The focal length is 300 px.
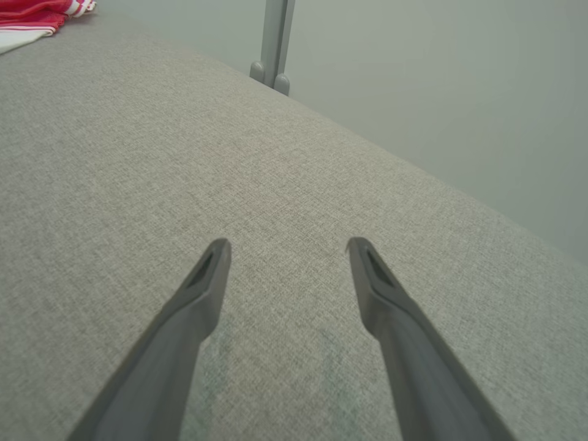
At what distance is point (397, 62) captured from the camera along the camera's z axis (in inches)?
19.07

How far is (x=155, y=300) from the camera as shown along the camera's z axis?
5.01 inches

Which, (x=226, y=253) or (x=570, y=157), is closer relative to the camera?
(x=226, y=253)

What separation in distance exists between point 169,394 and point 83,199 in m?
0.137

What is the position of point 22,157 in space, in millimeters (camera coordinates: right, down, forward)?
(-163, -38, 169)

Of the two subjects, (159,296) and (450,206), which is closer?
(159,296)

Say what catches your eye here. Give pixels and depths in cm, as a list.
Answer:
- grey post (274,43): 59.9 cm

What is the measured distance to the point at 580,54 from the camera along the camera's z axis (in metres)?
0.348

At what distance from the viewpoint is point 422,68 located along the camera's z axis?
46.7 cm

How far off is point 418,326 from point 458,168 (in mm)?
508

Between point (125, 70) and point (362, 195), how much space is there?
246 mm

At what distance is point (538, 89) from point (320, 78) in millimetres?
345

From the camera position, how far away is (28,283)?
4.79 inches

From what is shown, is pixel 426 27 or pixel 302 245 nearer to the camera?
pixel 302 245

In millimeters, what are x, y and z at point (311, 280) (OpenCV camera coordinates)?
(9, 30, 151)

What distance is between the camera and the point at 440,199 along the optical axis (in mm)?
232

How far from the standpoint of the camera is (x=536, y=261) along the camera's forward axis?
0.208 metres

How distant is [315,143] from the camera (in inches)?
9.80
